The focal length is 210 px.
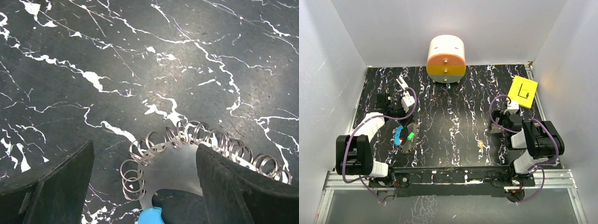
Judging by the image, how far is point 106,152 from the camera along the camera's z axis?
22.0 centimetres

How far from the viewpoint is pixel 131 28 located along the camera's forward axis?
227 mm

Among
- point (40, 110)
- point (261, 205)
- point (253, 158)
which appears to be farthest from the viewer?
point (40, 110)

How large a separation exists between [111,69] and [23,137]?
4.81 inches

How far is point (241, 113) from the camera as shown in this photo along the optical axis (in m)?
0.212

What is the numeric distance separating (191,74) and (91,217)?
181 millimetres

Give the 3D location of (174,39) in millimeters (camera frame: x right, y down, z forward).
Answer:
(26, -75, 222)

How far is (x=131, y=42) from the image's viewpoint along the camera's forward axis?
0.741 feet

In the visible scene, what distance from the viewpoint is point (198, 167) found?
0.140m

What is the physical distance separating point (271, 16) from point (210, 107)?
108 millimetres

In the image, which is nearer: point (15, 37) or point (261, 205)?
point (261, 205)

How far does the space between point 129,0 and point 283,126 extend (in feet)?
0.661

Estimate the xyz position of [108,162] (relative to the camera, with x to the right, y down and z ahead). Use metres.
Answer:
(-0.042, 0.053, 0.219)

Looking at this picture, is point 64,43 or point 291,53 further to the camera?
point 64,43

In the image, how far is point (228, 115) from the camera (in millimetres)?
212

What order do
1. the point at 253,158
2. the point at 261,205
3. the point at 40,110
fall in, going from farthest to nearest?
the point at 40,110
the point at 253,158
the point at 261,205

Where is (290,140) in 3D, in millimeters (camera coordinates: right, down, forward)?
(136, 27, 206)

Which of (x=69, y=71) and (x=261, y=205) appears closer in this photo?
(x=261, y=205)

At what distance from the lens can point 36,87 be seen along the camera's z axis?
0.760 ft

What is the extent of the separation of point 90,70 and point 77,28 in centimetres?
4.9

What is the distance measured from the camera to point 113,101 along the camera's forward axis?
22.3cm

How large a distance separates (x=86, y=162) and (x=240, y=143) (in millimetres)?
150

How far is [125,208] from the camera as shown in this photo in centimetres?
21.4
